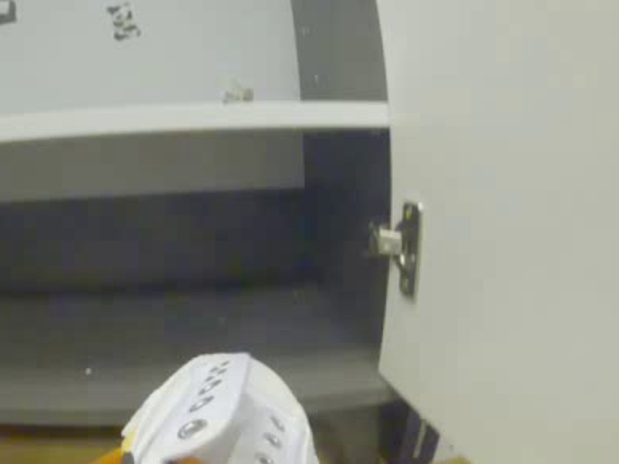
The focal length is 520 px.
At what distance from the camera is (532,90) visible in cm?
20.0

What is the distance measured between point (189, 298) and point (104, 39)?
352mm

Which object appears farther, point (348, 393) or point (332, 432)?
point (332, 432)

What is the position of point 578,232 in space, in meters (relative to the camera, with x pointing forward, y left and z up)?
(0.186, -0.110, 0.001)

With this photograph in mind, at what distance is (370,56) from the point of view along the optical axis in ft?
1.213

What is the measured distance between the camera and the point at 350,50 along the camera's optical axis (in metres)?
0.413

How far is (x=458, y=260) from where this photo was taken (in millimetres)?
271

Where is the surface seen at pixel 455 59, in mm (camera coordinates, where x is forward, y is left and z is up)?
(249, -82, 99)

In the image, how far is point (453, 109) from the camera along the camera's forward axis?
0.856ft

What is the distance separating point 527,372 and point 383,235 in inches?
5.68

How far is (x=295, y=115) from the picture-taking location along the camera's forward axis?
0.312 meters

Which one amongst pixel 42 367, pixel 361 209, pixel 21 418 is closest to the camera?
pixel 21 418

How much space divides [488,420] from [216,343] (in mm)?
218

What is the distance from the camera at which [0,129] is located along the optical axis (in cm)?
26.1

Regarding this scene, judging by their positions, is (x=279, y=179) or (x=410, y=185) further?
(x=279, y=179)

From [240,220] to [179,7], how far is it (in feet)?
0.970

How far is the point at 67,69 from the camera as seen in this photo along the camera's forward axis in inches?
20.27
